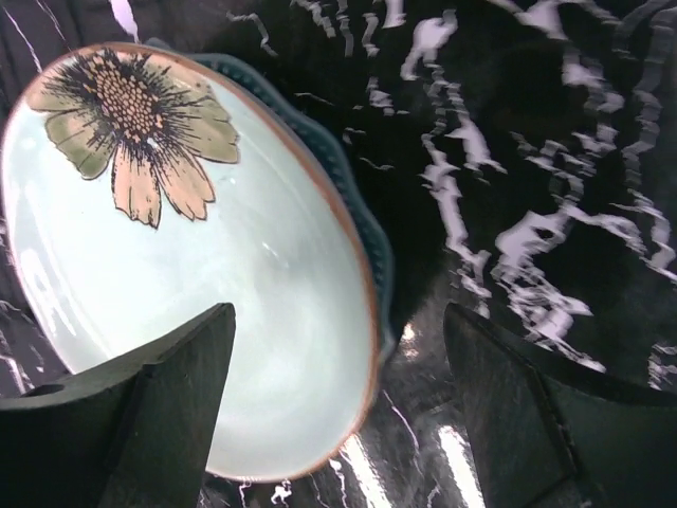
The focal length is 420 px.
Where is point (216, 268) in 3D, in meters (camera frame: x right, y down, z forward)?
(-0.055, 0.004, 0.180)

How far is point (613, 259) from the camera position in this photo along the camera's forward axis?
143mm

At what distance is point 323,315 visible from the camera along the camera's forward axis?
15.7 centimetres

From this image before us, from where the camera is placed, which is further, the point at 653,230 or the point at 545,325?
the point at 545,325

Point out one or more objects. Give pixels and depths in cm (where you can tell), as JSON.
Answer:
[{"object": "mint plate", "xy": [180, 265], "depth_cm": 18.8}, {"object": "dark teal plate", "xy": [365, 228]}]

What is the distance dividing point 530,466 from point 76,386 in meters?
0.088

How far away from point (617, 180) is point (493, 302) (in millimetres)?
61

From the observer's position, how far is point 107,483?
0.069m

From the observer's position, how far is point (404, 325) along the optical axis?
0.606 ft

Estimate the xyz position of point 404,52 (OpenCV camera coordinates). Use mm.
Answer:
(22, -72, 144)

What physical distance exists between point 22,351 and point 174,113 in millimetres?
298

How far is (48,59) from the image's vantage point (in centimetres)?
20.8

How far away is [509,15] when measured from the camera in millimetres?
129

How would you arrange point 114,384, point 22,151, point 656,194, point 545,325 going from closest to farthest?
point 114,384, point 656,194, point 545,325, point 22,151

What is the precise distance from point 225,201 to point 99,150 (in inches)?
2.57

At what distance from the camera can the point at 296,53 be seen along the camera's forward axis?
0.159 meters

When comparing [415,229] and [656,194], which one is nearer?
[656,194]

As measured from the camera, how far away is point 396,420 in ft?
0.680
